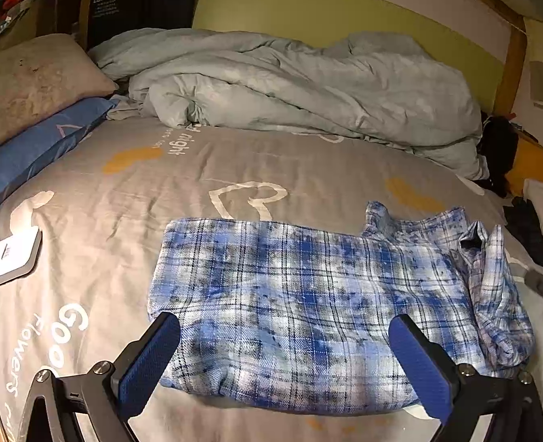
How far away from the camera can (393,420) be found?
5.31 inches

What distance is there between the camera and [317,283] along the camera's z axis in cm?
22.2

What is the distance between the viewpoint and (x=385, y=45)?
2.197 ft

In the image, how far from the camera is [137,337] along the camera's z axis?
0.182 metres

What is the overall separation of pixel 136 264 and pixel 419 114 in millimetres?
709

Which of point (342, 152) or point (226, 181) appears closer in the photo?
point (226, 181)

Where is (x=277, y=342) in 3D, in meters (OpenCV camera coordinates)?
(0.004, 0.089, 0.167)

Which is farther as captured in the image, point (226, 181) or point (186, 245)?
point (226, 181)

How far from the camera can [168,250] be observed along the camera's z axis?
21.5 cm

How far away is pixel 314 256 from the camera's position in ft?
0.787

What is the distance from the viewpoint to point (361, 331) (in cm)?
19.0

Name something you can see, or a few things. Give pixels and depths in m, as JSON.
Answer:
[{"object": "crumpled pale duvet", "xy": [292, 81], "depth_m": 0.552}, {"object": "grey bedsheet", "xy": [130, 198], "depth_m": 0.339}, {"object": "blue plaid shirt", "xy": [316, 308], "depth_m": 0.207}]

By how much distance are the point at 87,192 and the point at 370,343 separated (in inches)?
18.26

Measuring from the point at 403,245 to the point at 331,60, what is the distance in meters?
0.602

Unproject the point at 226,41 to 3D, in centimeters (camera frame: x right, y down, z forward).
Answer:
(-13.7, -53.4, 59.0)

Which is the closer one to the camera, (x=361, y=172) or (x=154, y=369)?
(x=154, y=369)

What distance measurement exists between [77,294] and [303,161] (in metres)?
0.451

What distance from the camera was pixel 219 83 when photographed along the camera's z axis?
21.24 inches
